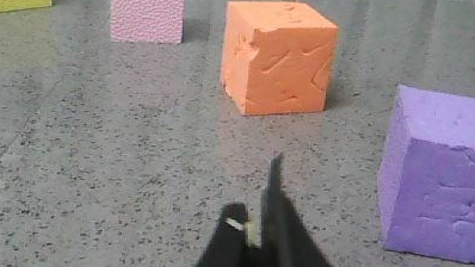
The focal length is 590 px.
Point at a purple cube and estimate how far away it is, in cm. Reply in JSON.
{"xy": [462, 169], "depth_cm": 25.2}
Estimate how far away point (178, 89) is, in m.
0.420
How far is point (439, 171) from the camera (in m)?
0.254
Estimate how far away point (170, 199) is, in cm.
29.4
